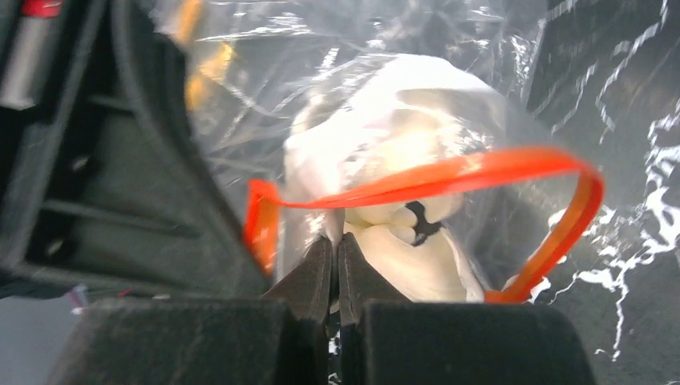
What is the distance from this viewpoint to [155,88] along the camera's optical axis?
129 millimetres

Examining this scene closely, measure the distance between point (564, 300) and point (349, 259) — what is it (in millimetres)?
178

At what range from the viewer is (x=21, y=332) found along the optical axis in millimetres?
456

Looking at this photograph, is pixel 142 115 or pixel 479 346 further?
pixel 142 115

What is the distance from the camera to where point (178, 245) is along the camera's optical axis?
127 millimetres

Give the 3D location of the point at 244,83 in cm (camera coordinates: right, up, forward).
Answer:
(-9.3, 10.9, 33.7)

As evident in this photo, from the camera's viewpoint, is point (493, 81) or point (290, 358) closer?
point (290, 358)

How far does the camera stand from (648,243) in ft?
0.66

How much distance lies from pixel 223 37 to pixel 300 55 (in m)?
0.10

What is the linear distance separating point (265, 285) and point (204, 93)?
11.39 inches

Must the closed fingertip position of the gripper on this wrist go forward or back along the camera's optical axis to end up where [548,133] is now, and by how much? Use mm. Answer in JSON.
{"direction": "forward", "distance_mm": 78}

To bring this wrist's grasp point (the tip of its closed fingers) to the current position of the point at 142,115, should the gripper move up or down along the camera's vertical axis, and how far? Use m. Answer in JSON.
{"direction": "up", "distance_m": 0.046}

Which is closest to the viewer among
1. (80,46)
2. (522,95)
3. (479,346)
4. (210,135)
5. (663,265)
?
(479,346)

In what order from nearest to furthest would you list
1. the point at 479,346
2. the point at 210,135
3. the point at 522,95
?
1. the point at 479,346
2. the point at 522,95
3. the point at 210,135

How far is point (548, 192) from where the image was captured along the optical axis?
224 millimetres

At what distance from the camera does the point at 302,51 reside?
31.2 cm

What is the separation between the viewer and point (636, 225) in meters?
0.20

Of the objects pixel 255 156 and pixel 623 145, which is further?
pixel 255 156

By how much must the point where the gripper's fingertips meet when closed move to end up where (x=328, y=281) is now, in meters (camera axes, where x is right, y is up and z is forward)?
(-0.001, -0.004, -0.055)

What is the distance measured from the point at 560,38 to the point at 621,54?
1.42 inches

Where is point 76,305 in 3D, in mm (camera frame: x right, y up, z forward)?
(-317, -131, 412)

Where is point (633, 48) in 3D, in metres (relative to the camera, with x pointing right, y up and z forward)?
(0.181, 0.091, 0.212)

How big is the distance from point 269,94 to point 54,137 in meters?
0.23

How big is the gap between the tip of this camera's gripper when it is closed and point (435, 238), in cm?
4.6

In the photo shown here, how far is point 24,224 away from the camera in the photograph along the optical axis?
0.355 feet

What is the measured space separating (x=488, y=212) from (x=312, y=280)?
18.2 centimetres

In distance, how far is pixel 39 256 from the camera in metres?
0.11
